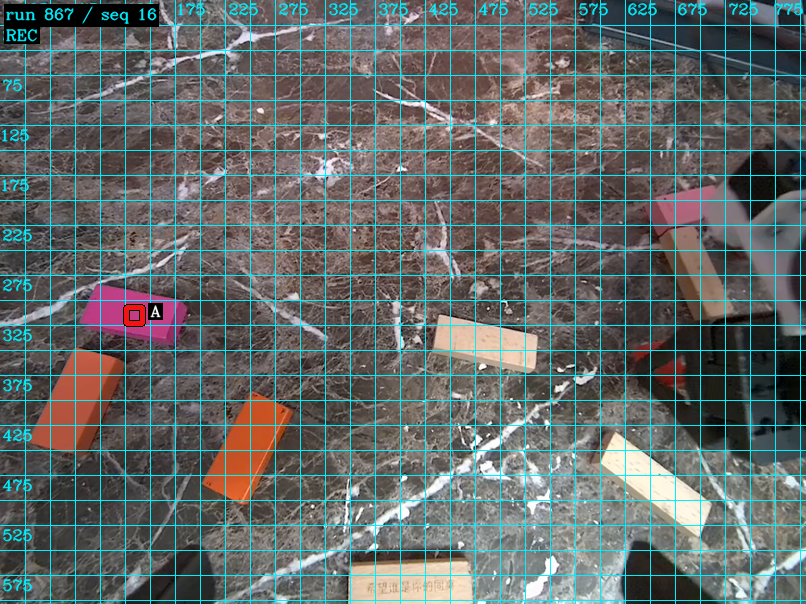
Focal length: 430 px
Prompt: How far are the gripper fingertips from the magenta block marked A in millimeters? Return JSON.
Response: {"result_mm": 284}

